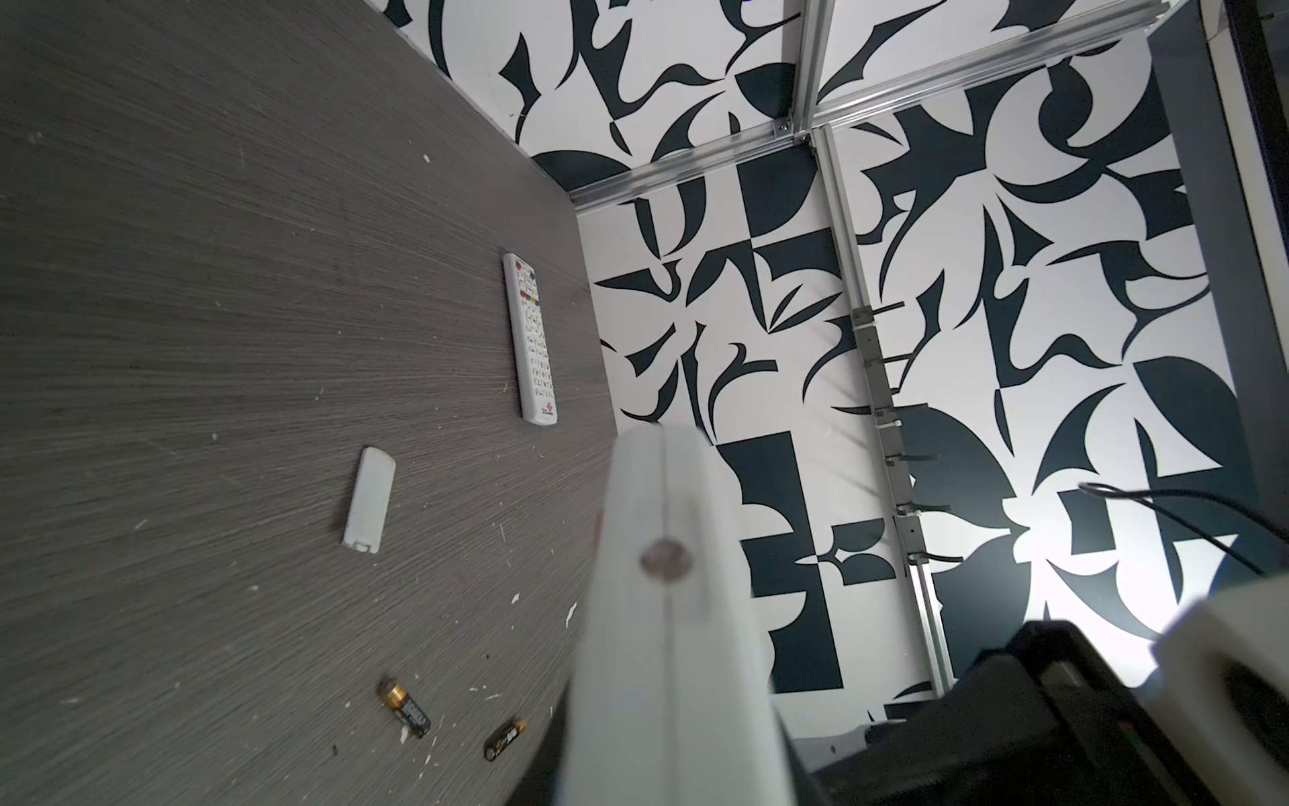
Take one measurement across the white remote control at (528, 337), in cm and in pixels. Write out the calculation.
Physical size ~ 18.5 cm
Edges: (516, 256), (541, 425)
Apparent size = sqrt((541 - 516)**2 + (425 - 256)**2) = 171 px
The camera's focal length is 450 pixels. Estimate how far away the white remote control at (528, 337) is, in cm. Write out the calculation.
Distance from the camera = focal length * physical size / apparent size = 450 * 18.5 / 171 = 48.7 cm
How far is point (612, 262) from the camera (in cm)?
86.1
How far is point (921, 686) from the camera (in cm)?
75.5
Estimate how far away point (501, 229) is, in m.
0.53
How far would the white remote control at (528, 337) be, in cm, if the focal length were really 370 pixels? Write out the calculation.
Distance from the camera = focal length * physical size / apparent size = 370 * 18.5 / 171 = 40.0 cm
